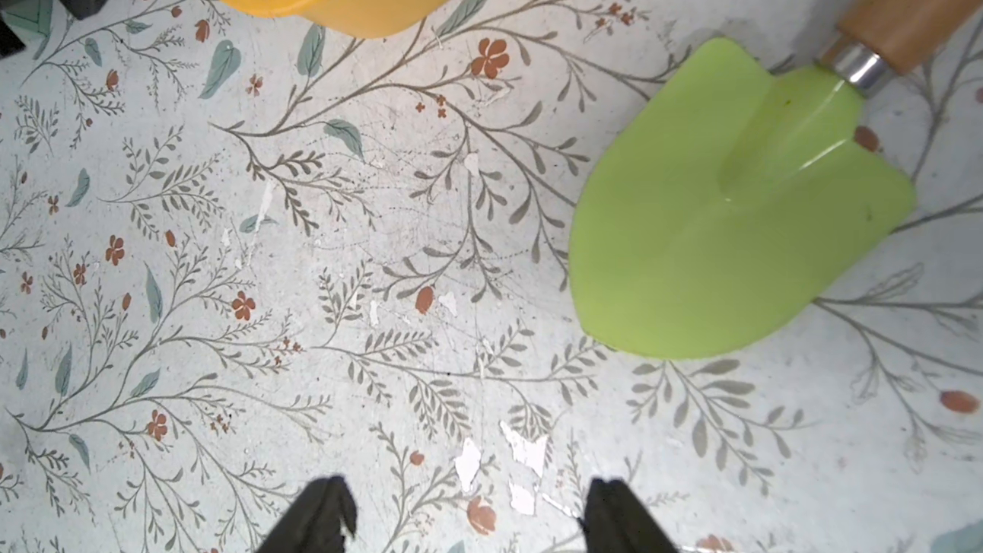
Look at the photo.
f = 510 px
Suppose the wooden handle and a cup placed at the exact middle of the image trade positions. Which way does the wooden handle travel, right or left?
(A) left (B) right
(A) left

From the camera's perspective, should a hand pushing the wooden handle sideways toward the gripper start on its right or left side?
(A) right (B) left
(A) right

Suppose the image is rotated 180 degrees. Which of the wooden handle or the shovel would end up nearer the bottom edge?
(A) the shovel (B) the wooden handle
(B) the wooden handle

If a wipe transition reveals the image starting from the left edge, is the gripper revealed after or before the shovel?
(A) after (B) before
(B) before

